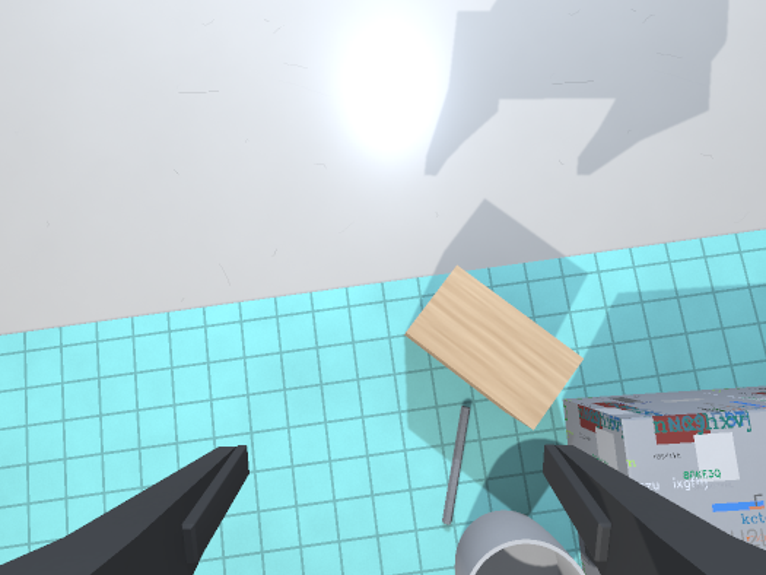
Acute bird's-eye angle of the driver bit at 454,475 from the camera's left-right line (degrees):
79 deg
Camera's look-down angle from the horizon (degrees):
81 deg
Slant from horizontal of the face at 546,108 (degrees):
0 deg
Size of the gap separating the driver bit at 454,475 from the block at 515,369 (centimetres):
1 cm
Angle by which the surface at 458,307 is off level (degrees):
0 deg
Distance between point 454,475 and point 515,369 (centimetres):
7 cm
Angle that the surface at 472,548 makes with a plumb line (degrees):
3 deg
